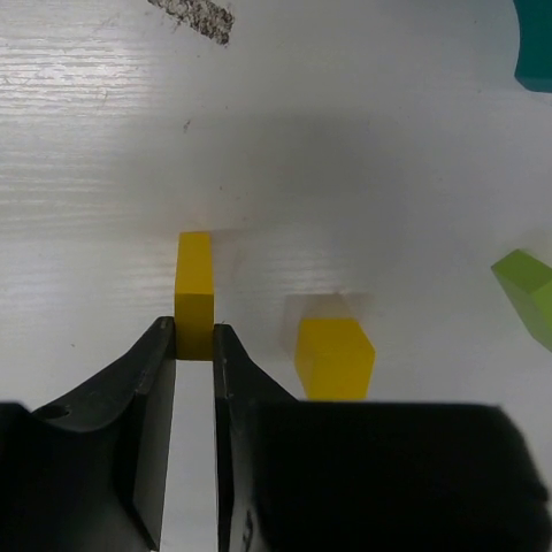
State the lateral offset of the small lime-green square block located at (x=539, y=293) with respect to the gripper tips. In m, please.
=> My estimate is 0.132 m right.
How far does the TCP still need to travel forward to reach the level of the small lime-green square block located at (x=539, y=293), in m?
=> About 0.024 m along the axis.
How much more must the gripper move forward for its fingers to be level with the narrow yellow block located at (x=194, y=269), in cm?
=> 1.5 cm from the fingertips.
